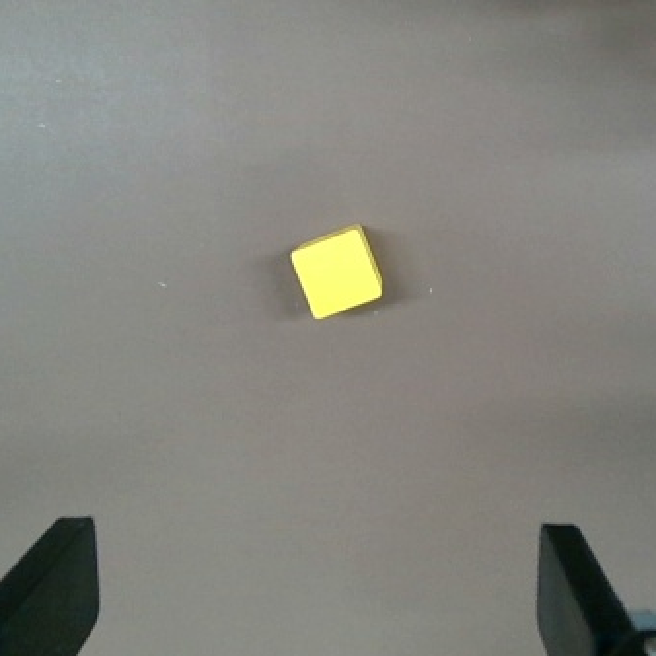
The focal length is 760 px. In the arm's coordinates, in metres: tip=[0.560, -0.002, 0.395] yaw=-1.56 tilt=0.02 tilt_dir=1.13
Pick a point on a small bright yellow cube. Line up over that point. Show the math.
Small bright yellow cube: pixel (337, 269)
Going straight down, the gripper lands at: (365, 303)
Gap right in the image ≈ -0.019 m
Gap up in the image ≈ 0.022 m
Image right, in the arm's axes = (cos(yaw), sin(yaw)) = (cos(-1.56), sin(-1.56)) = (0.011, -1.000)
Image up, in the arm's axes = (-sin(yaw), cos(yaw)) = (1.000, 0.011)
Move = gap right · image right + gap up · image up = -0.019 · (0.011, -1.000) + 0.022 · (1.000, 0.011) = (0.022, 0.019) m
Goal = tip + move = (0.560, -0.002) + (0.022, 0.019) = (0.582, 0.017) m
Length of the move = √(0.022² + 0.019²) = 0.029 m
Lined up already (within 0.02 m)? 0.029 ≥ 0.02, so no
